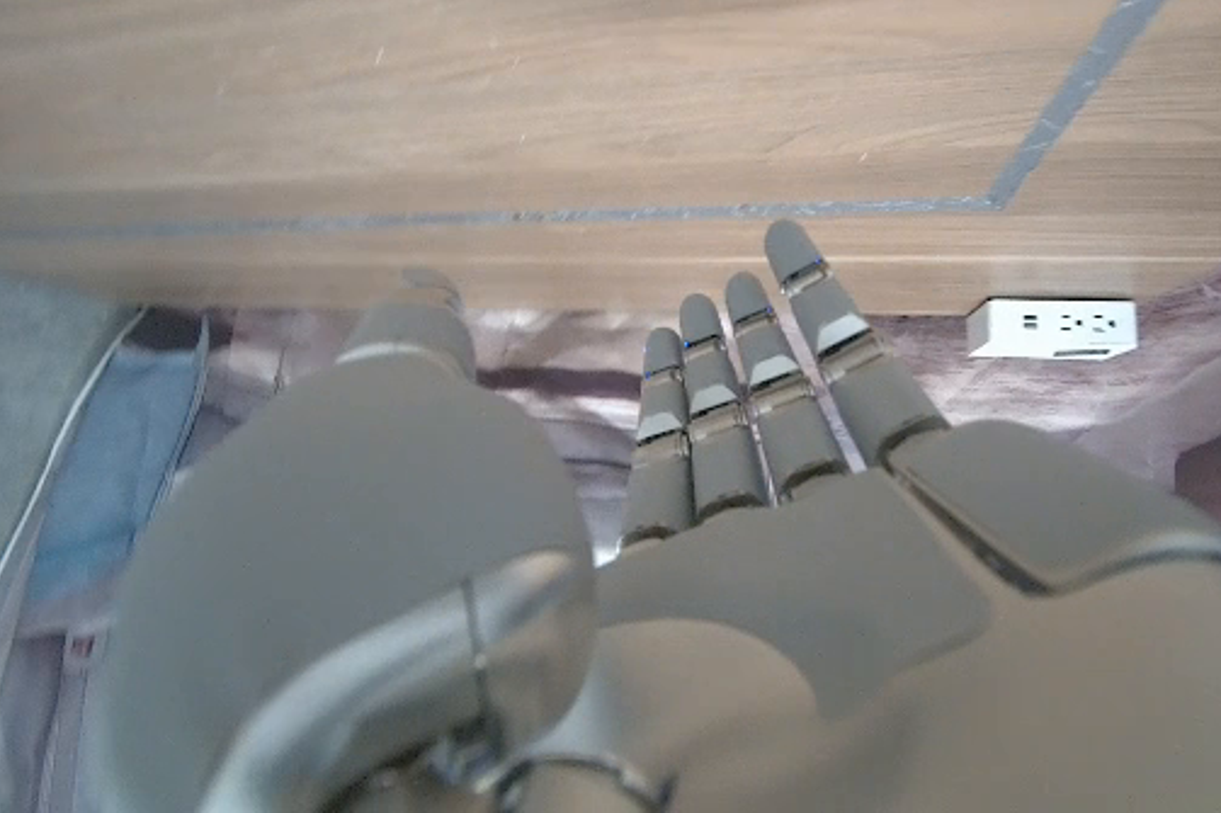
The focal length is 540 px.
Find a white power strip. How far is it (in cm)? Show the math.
Position in the image: (1052, 323)
Endpoints: (1051, 357), (1053, 299)
Size in the image = √((1053 − 1051)² + (357 − 299)²) = 58 px
Real size ≈ 5.6 cm
Distance from the camera = focal length × real size / size in the image = 540 × 5.6 / 58 = 52.1 cm
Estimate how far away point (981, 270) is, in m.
0.505
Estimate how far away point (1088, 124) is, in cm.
30.1
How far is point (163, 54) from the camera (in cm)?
30.2
